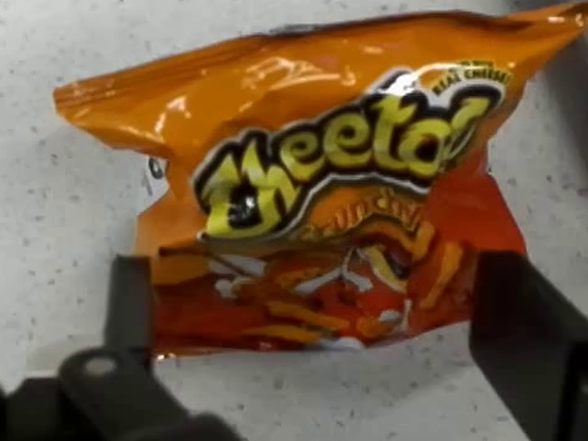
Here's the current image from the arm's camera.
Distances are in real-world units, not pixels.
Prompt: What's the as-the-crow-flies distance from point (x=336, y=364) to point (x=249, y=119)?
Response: 4.9 inches

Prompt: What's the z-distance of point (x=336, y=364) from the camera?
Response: 11.3 inches

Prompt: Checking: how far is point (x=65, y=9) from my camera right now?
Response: 9.3 inches

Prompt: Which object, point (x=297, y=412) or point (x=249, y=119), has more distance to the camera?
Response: point (x=297, y=412)

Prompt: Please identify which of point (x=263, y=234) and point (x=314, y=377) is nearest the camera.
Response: point (x=263, y=234)

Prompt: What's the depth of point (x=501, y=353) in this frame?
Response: 6.6 inches

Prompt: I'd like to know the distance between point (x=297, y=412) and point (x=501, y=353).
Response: 5.4 inches

